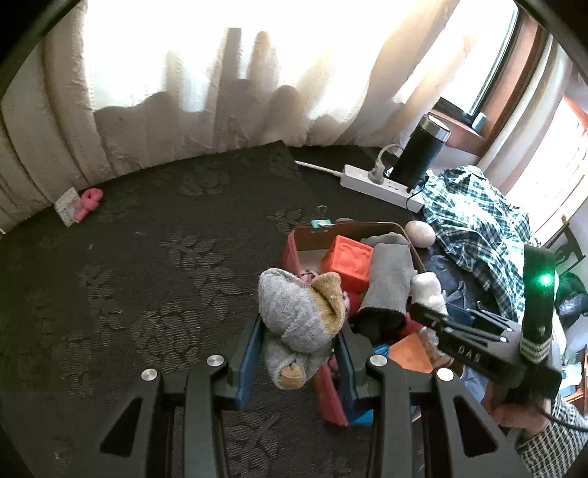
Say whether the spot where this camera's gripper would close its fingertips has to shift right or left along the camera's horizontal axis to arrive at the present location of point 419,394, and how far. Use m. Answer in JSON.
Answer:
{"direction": "right", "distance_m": 0.044}

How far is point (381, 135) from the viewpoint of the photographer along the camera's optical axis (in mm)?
529

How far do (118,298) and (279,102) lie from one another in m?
0.42

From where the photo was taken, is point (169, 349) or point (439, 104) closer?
point (169, 349)

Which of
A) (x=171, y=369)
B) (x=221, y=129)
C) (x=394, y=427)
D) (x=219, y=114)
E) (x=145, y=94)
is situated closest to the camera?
(x=394, y=427)

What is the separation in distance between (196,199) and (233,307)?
0.19m

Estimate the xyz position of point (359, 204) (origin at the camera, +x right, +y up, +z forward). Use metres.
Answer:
(0.117, 0.101, 0.404)

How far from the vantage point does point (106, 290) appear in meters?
0.22

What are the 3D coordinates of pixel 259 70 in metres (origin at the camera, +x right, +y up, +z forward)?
(-0.065, 0.322, 0.282)

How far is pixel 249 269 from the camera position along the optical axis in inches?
11.22

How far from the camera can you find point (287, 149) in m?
0.42

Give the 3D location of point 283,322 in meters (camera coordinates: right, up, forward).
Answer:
(-0.006, -0.027, 0.093)

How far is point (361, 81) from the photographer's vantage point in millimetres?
297

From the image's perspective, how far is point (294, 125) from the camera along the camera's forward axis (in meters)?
0.39

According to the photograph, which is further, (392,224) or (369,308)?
(392,224)

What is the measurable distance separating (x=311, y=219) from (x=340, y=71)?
263 millimetres

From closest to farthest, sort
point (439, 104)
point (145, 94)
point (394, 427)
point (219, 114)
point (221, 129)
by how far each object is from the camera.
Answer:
point (394, 427)
point (145, 94)
point (219, 114)
point (221, 129)
point (439, 104)

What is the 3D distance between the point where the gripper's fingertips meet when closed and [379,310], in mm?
104

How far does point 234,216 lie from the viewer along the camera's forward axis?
324 mm

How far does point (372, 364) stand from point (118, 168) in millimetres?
499

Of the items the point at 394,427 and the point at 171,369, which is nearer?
the point at 394,427

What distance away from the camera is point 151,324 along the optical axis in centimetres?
21.8

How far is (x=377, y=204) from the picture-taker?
0.42 meters

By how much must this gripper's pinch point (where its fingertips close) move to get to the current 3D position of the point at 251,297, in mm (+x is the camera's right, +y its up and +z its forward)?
(-55, -12, 135)

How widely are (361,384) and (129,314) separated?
10.79 inches

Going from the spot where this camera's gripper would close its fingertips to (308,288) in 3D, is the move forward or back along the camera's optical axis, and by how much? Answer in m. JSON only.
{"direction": "back", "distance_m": 0.029}

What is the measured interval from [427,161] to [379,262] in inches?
12.47
